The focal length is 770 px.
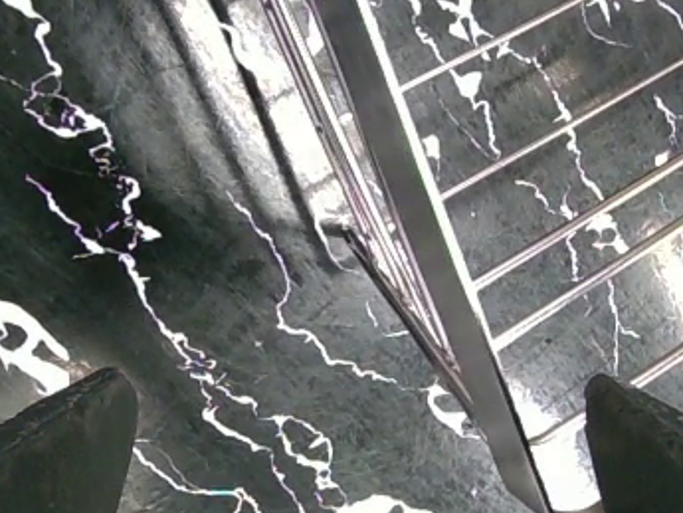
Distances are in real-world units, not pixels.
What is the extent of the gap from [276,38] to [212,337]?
8.2cm

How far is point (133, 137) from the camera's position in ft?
0.64

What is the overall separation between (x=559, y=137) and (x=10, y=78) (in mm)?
157

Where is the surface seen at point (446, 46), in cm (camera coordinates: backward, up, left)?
(-22.0, 5.9, -3.0)

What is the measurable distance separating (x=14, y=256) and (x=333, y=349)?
0.09 metres

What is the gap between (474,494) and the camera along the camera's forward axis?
26.8cm

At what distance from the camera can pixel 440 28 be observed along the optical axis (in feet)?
0.71

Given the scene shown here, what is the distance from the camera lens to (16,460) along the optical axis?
0.10m

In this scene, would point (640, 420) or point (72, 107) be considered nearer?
point (640, 420)

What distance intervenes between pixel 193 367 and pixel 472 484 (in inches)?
4.42

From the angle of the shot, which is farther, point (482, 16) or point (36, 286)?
point (482, 16)

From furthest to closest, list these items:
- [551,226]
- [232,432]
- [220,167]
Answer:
[551,226], [232,432], [220,167]

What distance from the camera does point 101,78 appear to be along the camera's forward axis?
0.615 ft

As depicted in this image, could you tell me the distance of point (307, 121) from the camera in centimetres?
21.0

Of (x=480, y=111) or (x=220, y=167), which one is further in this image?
(x=480, y=111)

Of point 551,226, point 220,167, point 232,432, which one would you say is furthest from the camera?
point 551,226

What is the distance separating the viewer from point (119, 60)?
0.19 m

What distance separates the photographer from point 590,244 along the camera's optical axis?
25.9 centimetres

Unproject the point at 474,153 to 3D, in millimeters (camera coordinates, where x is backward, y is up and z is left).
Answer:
(-232, 31, -40)

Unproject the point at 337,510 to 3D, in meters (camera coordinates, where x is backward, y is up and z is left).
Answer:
(-0.246, -0.082, 0.001)

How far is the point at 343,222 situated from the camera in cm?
22.2

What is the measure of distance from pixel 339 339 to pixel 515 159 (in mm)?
78
